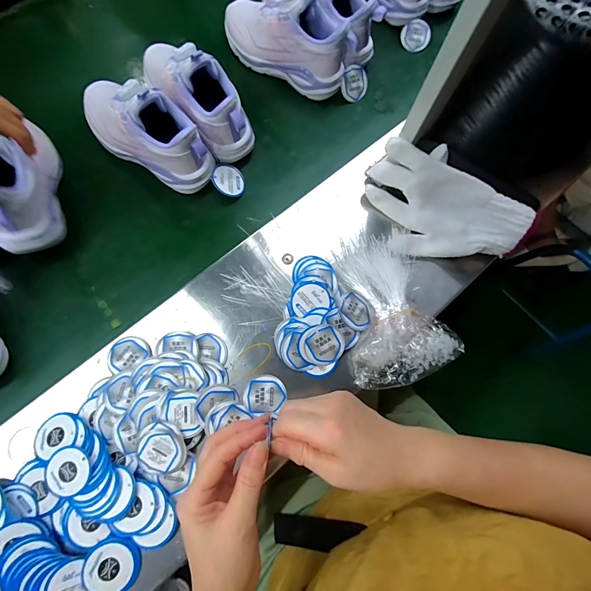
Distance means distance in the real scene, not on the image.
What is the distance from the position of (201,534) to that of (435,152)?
0.450 m

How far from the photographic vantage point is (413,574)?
0.849 feet

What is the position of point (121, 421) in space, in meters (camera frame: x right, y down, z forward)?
(-0.191, 0.137, 0.365)

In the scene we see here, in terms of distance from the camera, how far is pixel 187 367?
0.379m

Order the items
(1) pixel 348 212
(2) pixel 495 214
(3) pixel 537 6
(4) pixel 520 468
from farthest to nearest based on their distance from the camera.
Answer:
1. (1) pixel 348 212
2. (2) pixel 495 214
3. (3) pixel 537 6
4. (4) pixel 520 468

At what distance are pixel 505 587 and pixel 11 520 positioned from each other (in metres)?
0.436

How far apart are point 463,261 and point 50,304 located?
1.803 feet

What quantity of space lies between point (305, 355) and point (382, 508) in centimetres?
19.1

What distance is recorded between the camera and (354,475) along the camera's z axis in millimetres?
249

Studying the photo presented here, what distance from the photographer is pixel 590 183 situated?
0.737 metres

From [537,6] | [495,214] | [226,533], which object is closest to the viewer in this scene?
[226,533]

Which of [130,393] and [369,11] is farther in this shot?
[369,11]

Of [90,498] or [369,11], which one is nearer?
[90,498]

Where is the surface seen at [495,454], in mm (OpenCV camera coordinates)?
(163, 130, 273)

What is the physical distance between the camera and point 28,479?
0.346 metres

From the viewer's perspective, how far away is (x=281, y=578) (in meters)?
0.395

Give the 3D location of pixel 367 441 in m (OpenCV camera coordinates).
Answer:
(0.055, 0.112, 0.254)

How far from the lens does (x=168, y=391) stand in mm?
367

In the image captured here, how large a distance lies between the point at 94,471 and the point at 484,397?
1599 millimetres

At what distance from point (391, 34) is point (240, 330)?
57.1 centimetres

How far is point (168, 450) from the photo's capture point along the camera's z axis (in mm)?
354

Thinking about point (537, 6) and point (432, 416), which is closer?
point (537, 6)

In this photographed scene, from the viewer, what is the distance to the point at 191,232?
0.465 metres
